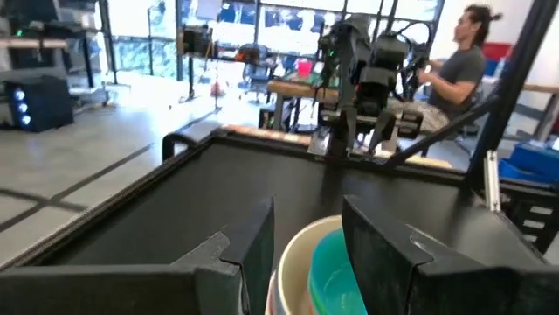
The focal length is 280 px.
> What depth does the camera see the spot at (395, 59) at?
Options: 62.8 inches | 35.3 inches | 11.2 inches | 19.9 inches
19.9 inches
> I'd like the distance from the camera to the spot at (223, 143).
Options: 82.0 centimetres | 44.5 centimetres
82.0 centimetres
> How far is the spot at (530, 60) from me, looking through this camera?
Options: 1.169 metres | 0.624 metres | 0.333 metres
0.624 metres
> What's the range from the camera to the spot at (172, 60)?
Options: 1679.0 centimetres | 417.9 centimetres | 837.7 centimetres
417.9 centimetres
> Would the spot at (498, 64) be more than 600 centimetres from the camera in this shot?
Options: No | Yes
No
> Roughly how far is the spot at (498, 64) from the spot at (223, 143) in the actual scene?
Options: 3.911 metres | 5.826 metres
3.911 metres
